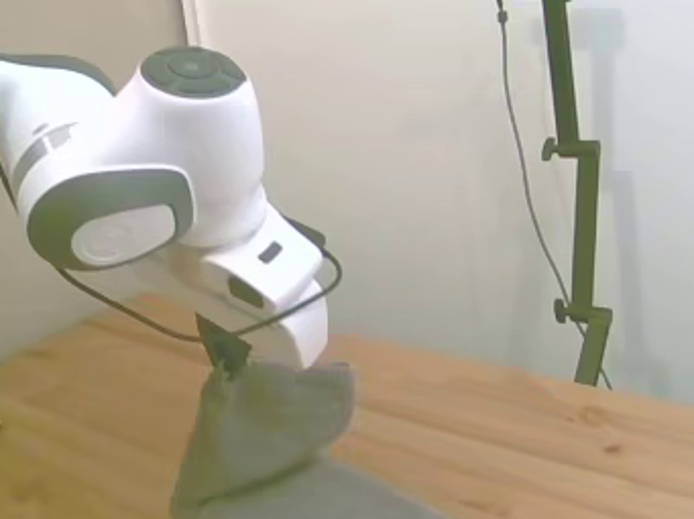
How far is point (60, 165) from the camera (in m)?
0.517
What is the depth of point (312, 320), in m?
0.633
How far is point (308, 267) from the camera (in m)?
0.614
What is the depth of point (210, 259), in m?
0.602
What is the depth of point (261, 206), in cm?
61.3
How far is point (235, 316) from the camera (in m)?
0.671
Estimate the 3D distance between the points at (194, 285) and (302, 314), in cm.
11.1
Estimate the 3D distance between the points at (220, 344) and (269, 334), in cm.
9.3
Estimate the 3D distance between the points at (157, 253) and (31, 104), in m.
0.185
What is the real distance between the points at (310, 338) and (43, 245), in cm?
22.8
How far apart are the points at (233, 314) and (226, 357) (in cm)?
8.5
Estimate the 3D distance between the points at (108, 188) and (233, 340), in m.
0.252
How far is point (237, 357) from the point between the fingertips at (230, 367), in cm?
3.5
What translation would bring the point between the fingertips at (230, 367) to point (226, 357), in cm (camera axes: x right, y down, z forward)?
-0.2, -1.6, -3.3
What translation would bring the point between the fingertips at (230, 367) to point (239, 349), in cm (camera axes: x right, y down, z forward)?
0.9, -2.5, -3.9
